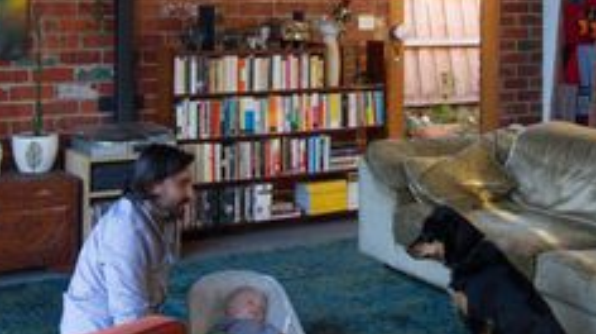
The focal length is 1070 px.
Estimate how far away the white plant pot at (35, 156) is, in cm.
573.4
